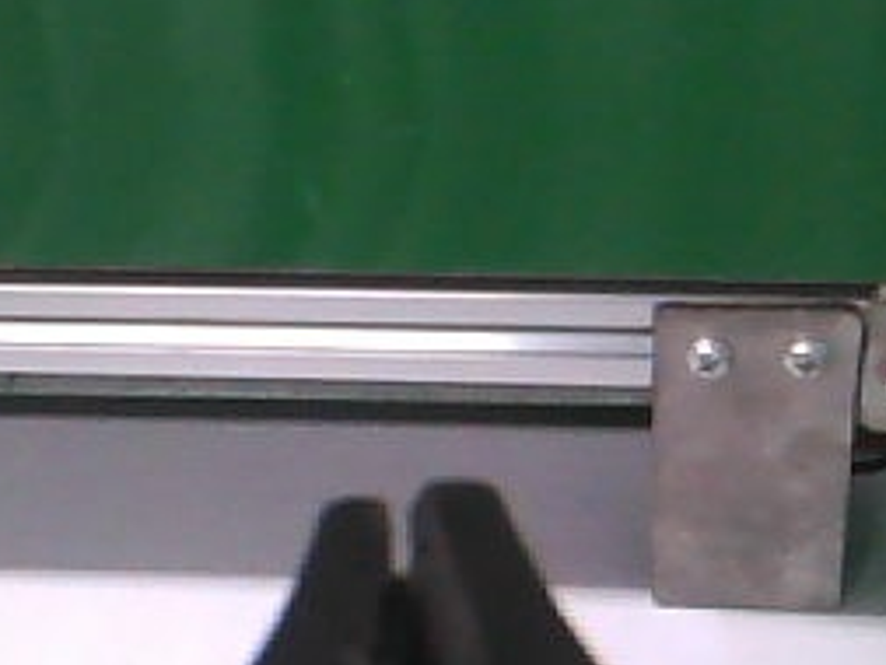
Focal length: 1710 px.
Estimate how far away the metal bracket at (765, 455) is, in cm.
28.4
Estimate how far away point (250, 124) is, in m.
0.33
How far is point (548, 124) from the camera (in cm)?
32.7
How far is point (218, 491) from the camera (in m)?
0.35
